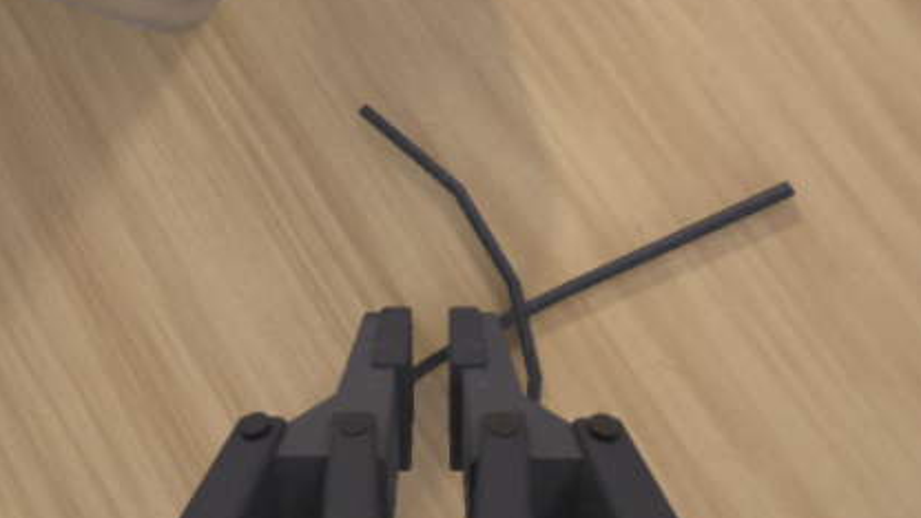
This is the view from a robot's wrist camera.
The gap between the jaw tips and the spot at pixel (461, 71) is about 6.5 cm.
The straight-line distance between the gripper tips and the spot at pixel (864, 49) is 10.5 cm.
